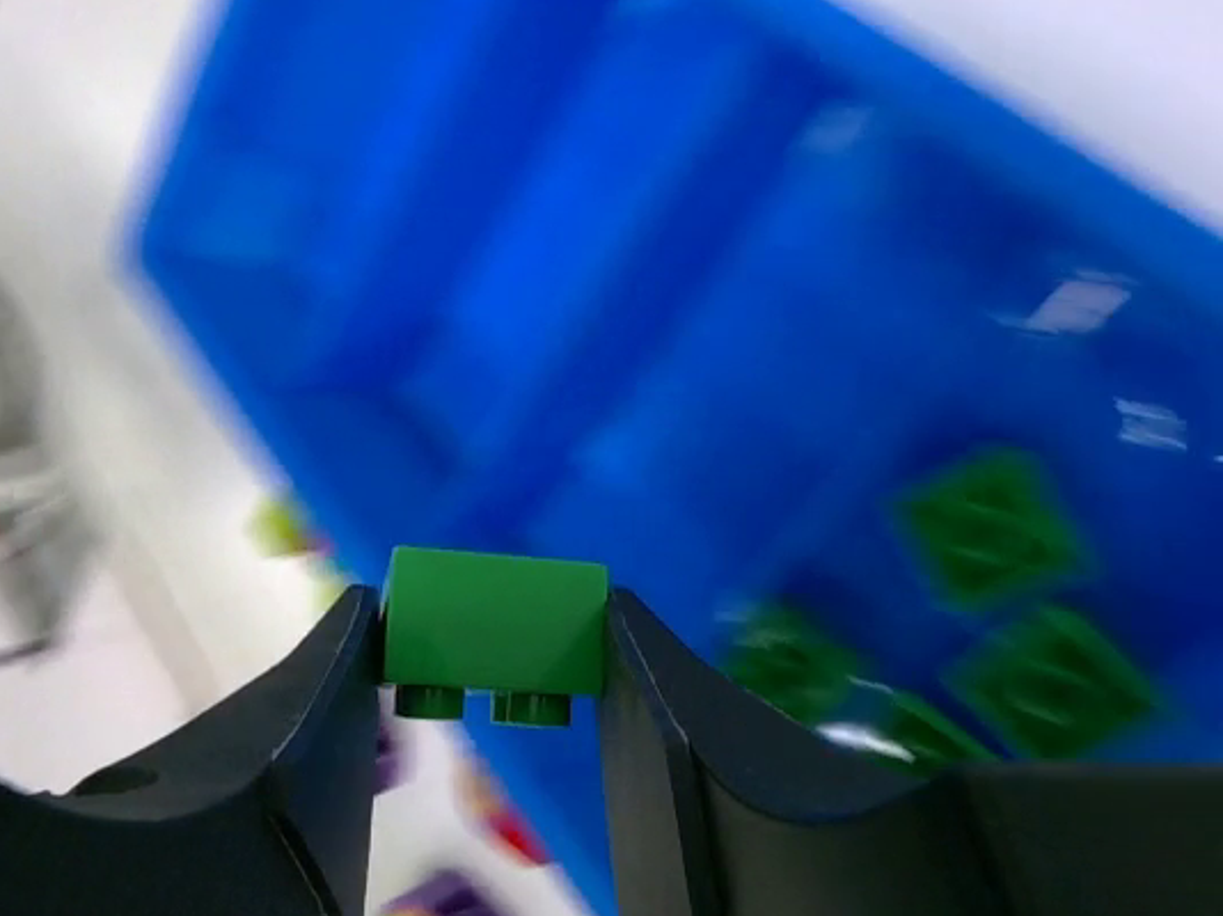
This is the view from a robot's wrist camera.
Operator: Does the green brick @ 1047,683 have a width larger than 0.018 m?
[A] Yes [B] No
Robot: A
